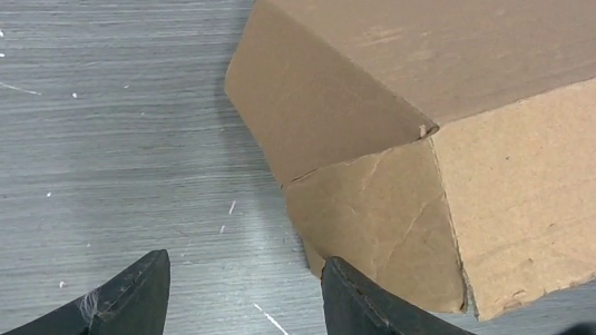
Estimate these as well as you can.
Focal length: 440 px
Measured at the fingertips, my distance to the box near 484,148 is 86 mm.
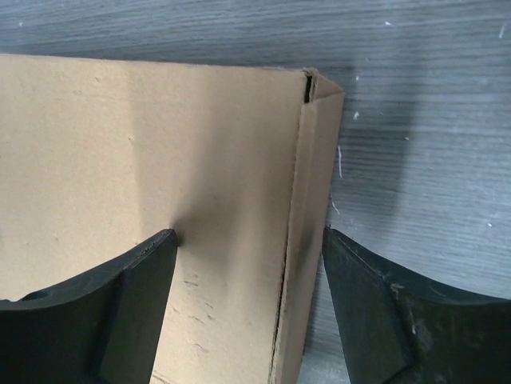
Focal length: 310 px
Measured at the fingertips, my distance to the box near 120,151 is 70 mm.
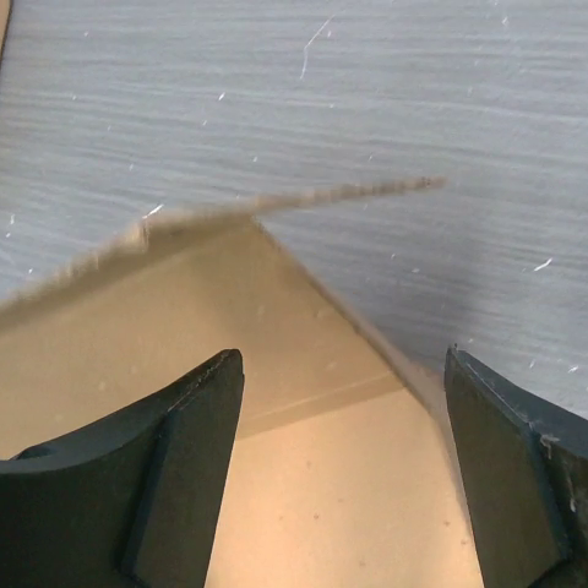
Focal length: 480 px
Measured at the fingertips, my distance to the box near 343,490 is 239 mm.
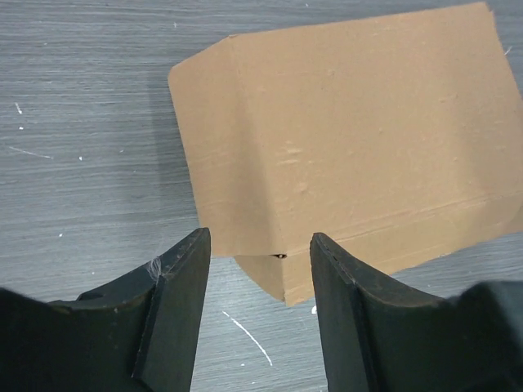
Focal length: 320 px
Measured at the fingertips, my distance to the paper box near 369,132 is 173 mm.
